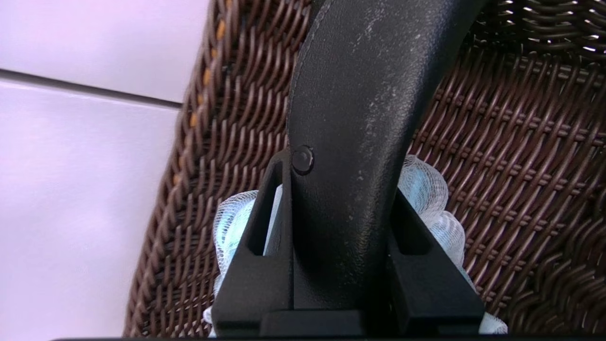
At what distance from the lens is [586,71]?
132 millimetres

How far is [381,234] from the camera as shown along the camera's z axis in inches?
3.10

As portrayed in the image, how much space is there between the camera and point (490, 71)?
15.3cm

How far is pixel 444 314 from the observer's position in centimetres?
6.4

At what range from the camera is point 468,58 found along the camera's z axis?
0.158 metres

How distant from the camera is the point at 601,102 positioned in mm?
129
